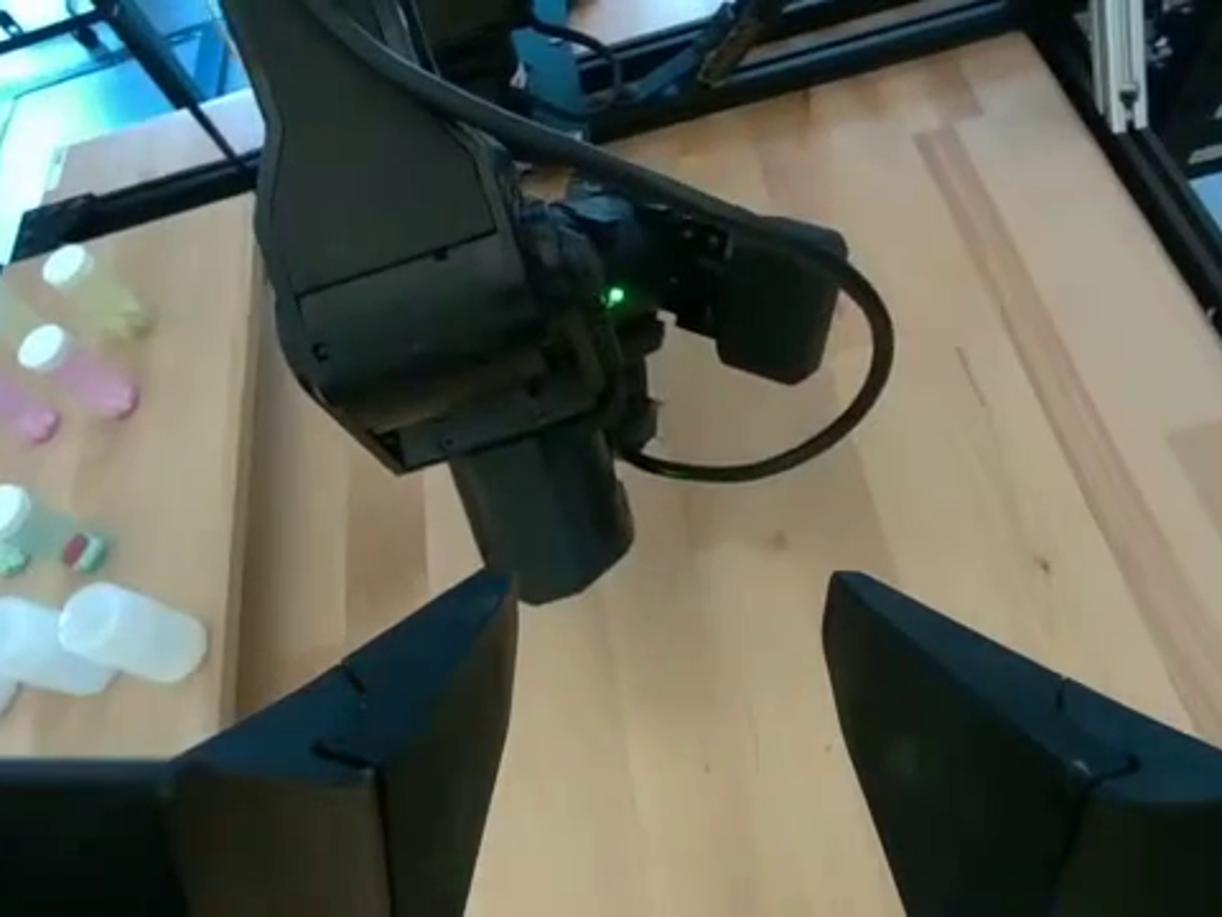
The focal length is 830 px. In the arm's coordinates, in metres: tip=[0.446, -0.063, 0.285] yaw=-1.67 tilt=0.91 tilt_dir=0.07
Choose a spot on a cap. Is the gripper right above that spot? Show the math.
Cap: pixel (1, 508)
Spot straight below the gripper: (766, 851)
Gap right in the picture: about -0.339 m
Gap up in the picture: about 0.142 m
Picture right, in the arm's axes = (cos(yaw), sin(yaw)) = (cos(-1.67), sin(-1.67)) = (-0.099, -0.995)
Picture up, in the arm's axes = (-sin(yaw), cos(yaw)) = (0.995, -0.099)
Move = gap right * picture right + gap up * picture up = -0.339 * (-0.099, -0.995) + 0.142 * (0.995, -0.099) = (0.175, 0.323) m
Goal = tip + move = (0.446, -0.063) + (0.175, 0.323) = (0.621, 0.260) m
Distance to move = sqrt(0.175^2 + 0.323^2) = 0.367 m
Lined up (within 0.02 m)? 0.367 >= 0.02, so no
